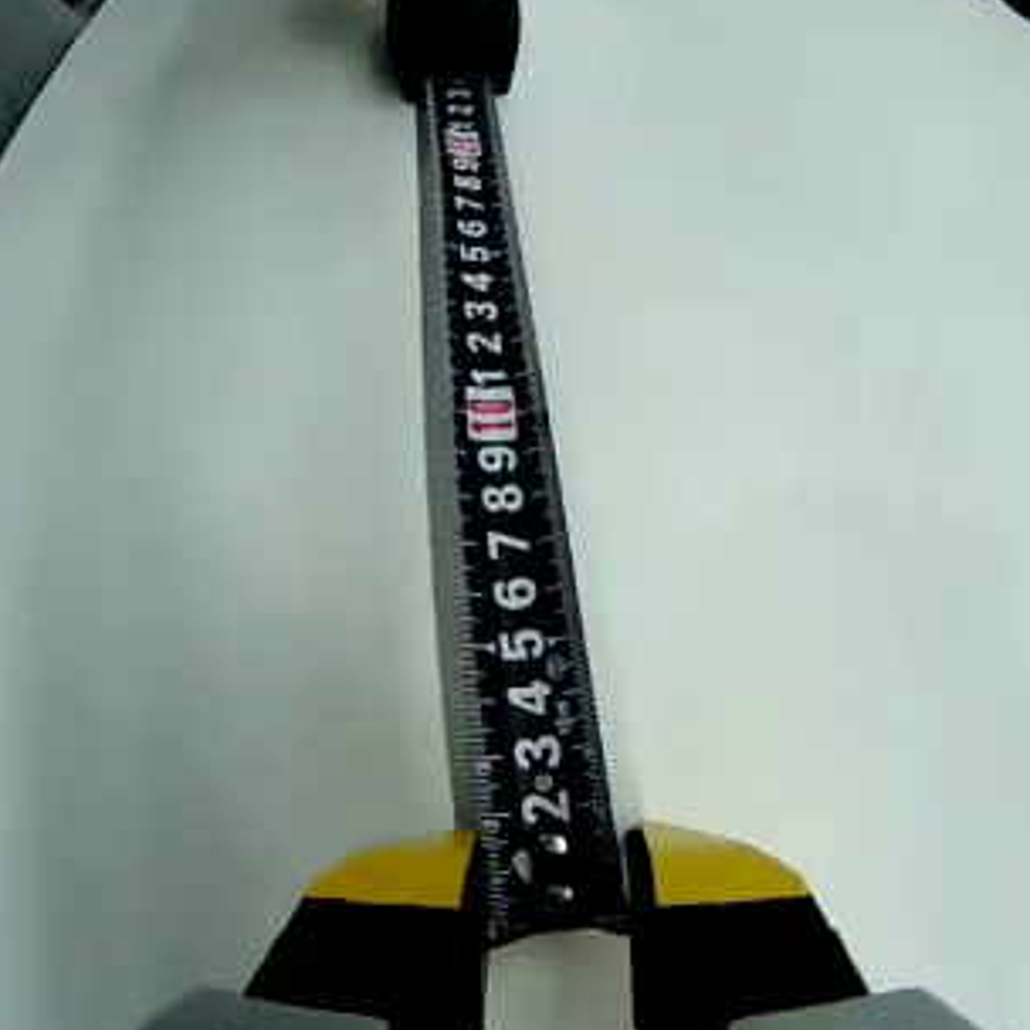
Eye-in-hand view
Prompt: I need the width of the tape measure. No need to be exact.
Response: Best guess: 27 mm.

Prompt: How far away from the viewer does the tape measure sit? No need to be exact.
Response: Its depth is about 122 mm.

